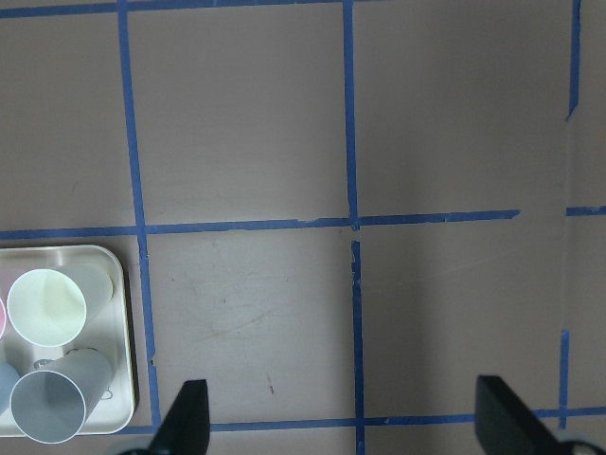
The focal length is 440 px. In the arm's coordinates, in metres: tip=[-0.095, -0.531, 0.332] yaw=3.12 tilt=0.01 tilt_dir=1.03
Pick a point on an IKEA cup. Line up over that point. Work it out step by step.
IKEA cup: pixel (51, 303)
Spot straight below the gripper: (318, 246)
Gap right in the image: about -0.290 m
Gap up in the image: about -0.055 m
Image right, in the arm's axes = (cos(yaw), sin(yaw)) = (cos(3.12), sin(3.12)) = (-1.000, 0.022)
Image up, in the arm's axes = (-sin(yaw), cos(yaw)) = (-0.022, -1.000)
Move = gap right * image right + gap up * image up = -0.290 * (-1.000, 0.022) + (-0.055) * (-0.022, -1.000) = (0.291, 0.049) m
Target = tip + move = (-0.095, -0.531) + (0.291, 0.049) = (0.196, -0.482) m
Length of the move = sqrt(0.291^2 + 0.049^2) = 0.295 m
Lined up already (within 0.02 m)? 0.295 >= 0.02, so no
